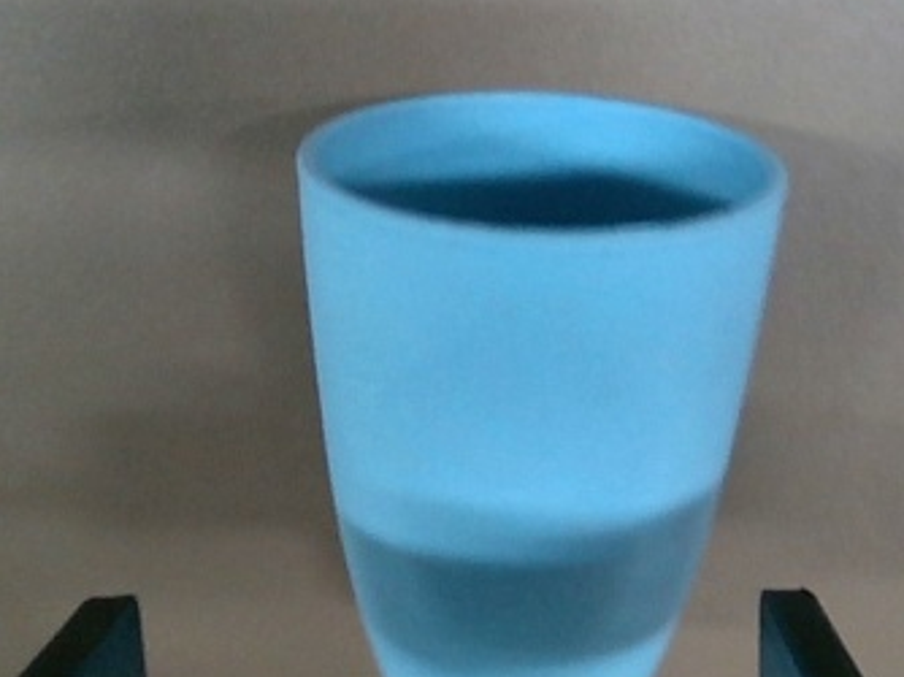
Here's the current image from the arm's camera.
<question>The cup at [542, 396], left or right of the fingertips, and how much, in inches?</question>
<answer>0.5 inches right</answer>
